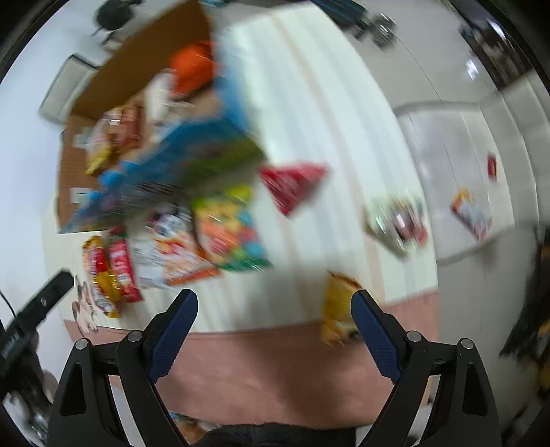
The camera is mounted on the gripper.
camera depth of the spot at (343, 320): 19.0 cm
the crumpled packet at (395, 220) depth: 18.4 cm
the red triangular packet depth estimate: 21.0 cm
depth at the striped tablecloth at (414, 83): Not visible
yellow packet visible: Yes
